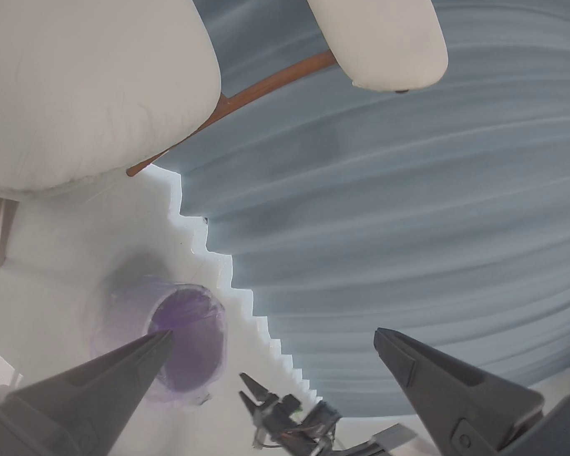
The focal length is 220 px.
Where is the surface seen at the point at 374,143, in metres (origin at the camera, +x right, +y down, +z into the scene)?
(0.210, -0.196, 0.463)

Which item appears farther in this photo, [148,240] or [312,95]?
[148,240]

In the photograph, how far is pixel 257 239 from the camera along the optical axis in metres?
0.669

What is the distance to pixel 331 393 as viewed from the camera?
140.4cm

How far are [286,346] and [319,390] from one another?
0.736 meters

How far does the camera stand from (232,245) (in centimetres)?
71.0

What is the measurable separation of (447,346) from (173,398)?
3.832ft

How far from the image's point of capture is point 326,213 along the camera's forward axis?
1.974 ft

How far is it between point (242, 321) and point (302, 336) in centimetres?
30.7

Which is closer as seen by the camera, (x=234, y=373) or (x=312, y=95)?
(x=312, y=95)

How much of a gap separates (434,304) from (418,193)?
47.3cm

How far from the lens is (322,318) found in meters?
0.901

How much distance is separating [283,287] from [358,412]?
73.06 inches

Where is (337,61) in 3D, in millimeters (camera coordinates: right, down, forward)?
(81, -243, 263)

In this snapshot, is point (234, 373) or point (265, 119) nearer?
point (265, 119)

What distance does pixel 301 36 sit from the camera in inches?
15.88

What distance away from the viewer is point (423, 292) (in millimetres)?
716

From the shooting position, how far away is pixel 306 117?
51.5cm

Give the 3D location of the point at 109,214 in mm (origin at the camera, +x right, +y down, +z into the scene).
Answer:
(-460, -37, 460)

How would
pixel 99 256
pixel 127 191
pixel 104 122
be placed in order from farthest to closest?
pixel 127 191
pixel 99 256
pixel 104 122

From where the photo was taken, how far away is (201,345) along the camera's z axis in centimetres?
44.2

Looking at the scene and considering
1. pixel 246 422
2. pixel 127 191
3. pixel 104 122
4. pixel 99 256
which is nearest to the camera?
pixel 104 122

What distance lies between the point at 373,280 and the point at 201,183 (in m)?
0.718
